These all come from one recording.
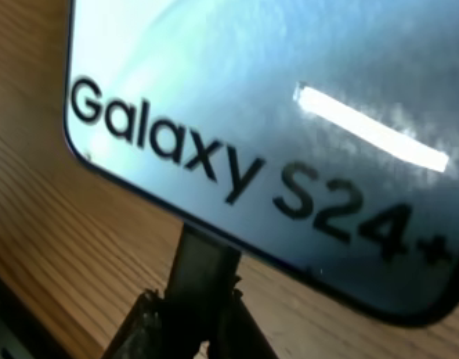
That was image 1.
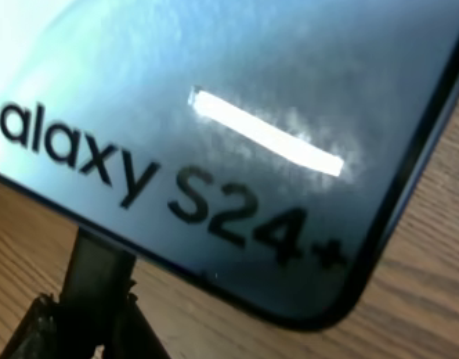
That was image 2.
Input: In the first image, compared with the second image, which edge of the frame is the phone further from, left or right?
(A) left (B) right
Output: A
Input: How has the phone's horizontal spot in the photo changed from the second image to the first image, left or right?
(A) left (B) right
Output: B
